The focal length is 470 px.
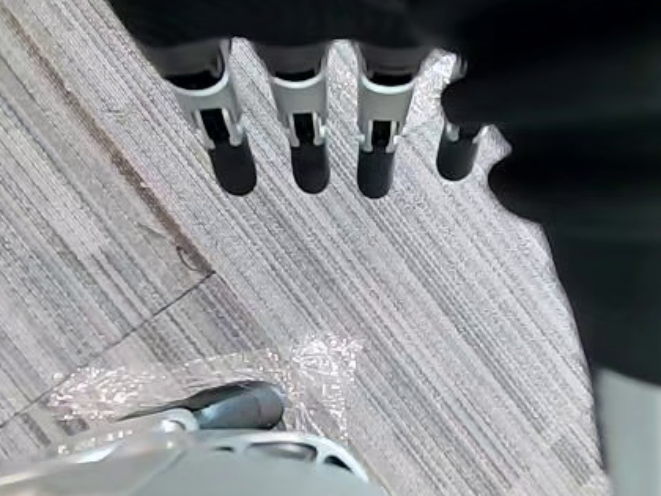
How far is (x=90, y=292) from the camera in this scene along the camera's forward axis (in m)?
0.572

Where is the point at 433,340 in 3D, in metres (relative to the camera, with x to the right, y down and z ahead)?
(0.127, 0.115, 0.580)

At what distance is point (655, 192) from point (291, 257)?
53.7 cm

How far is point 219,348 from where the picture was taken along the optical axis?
1.853ft

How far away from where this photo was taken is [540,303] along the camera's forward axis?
59.9cm

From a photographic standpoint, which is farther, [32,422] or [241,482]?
[32,422]

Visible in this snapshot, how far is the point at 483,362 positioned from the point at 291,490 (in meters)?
0.507

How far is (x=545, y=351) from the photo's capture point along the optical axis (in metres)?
0.593

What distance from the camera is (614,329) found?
2.45 inches

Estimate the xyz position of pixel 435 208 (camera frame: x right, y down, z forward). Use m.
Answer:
(0.132, -0.049, 0.598)

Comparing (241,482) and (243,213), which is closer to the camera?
(241,482)

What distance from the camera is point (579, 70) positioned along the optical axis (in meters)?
0.050

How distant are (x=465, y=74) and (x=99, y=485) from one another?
15.3cm

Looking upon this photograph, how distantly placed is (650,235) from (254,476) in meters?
0.112

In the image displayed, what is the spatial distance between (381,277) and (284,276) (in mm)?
120

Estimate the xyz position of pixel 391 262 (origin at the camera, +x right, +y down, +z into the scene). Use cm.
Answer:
(7.5, 1.8, 58.6)

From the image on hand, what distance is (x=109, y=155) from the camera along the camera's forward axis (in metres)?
0.591

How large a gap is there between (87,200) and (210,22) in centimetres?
57.2

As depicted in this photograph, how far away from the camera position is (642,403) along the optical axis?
64 mm

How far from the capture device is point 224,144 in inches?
6.12
